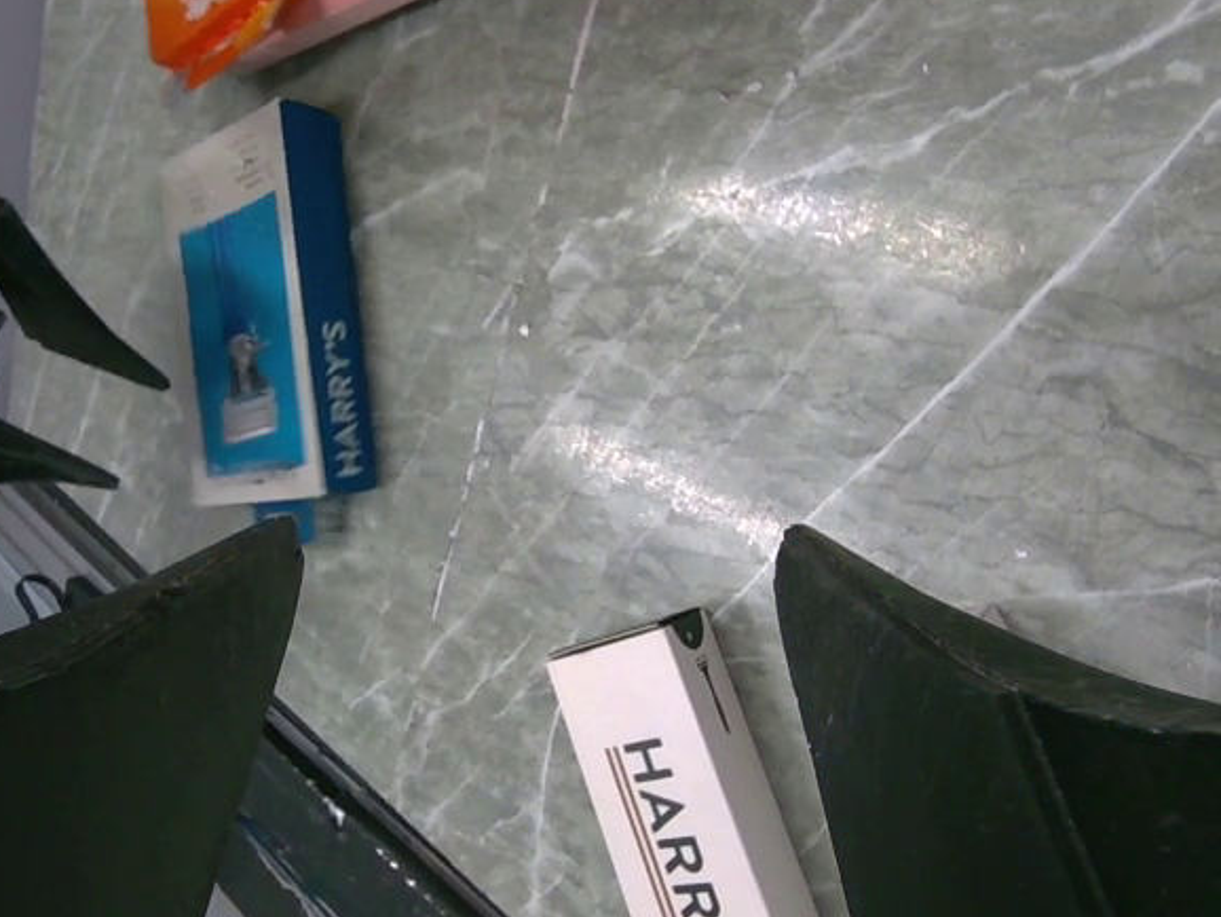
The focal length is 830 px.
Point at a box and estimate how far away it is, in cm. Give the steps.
Pixel: (698, 839)
Edge pixels: (603, 831), (765, 775)
Span in the image = sqrt((765 - 603)**2 + (831 - 775)**2) = 171 px
Real span ~ 6.2 cm
Depth = focal length * real span / span in the image = 830 * 6.2 / 171 = 30.1 cm
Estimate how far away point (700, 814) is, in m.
0.275
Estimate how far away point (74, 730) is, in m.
0.082
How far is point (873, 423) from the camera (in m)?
0.268
